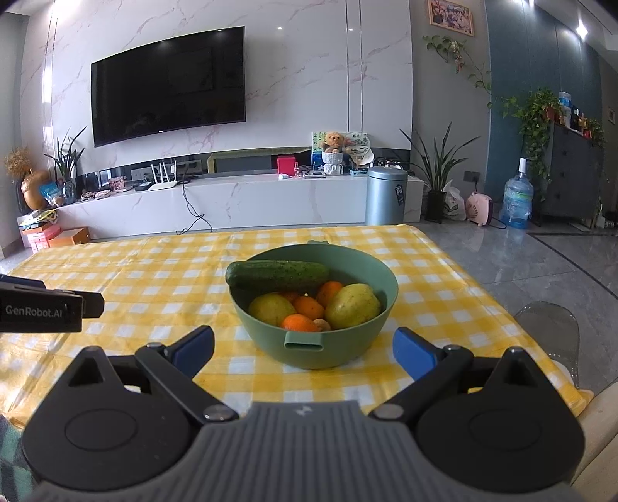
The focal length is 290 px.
**Question:** Hey, in this wrist-cam shot, is the yellow checked cloth near (162, 286) down or up from the grey bin near (387, 184)?
**Answer:** down

**Question:** Quick one: is the yellow checked cloth near (162, 286) farther from the lens than the green bowl near (327, 349), or closer?
**Answer:** farther

**Question:** Keeping the yellow checked cloth near (162, 286) where it is, which way must the grey bin near (387, 184) be moved to reach it, right or left?
**Answer:** left

**Question:** From the camera's view, to reach the yellow checked cloth near (162, 286), which way must the green bowl near (327, 349) travel horizontally?
**Answer:** left

**Question:** With the grey bin near (387, 184) as the fixed target, is the green bowl near (327, 349) moved down or up in the image?
**Answer:** up

**Question:** Moving the grey bin near (387, 184) horizontally to reach the cucumber: right or left?
**Answer:** left

